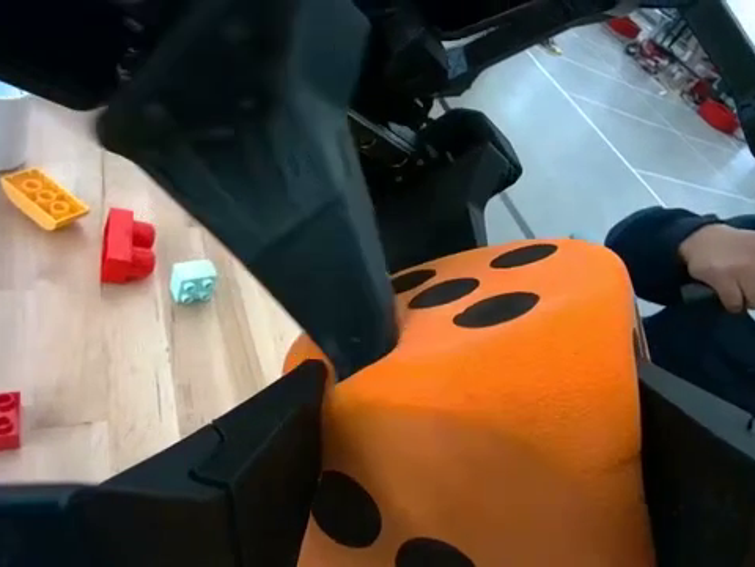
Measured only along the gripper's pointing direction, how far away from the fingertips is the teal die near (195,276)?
Projected onto the approach axis, the distance from the fingertips to the teal die near (195,276) comes to 319 mm.

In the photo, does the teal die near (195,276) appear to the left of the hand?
yep

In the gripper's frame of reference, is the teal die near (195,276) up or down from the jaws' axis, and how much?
The gripper's vertical error to the teal die near (195,276), expressed in its own frame, is 85 mm down.

